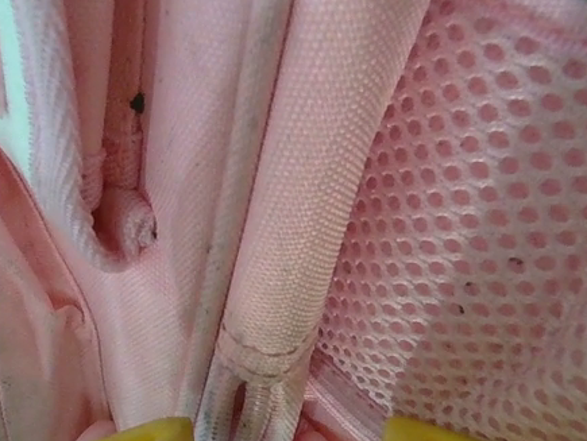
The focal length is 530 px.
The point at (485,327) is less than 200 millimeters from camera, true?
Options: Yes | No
Yes
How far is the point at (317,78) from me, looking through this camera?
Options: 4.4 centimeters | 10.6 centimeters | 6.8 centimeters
6.8 centimeters
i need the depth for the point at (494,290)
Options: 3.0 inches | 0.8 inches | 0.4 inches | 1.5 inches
3.0 inches
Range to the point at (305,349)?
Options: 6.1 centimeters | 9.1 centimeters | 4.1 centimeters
9.1 centimeters
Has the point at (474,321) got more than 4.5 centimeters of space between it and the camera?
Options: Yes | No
Yes
